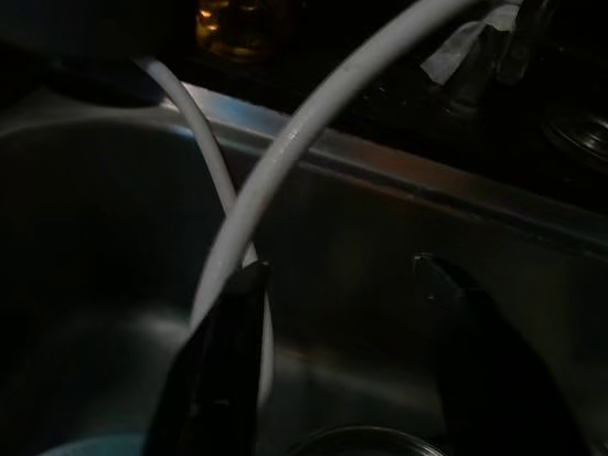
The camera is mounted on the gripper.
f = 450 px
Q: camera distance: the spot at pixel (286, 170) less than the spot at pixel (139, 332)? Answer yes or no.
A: Yes.
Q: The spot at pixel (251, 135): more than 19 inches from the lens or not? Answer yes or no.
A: No.
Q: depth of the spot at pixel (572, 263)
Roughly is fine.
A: ~10 inches.
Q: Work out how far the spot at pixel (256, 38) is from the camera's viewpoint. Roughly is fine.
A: ~11 inches.
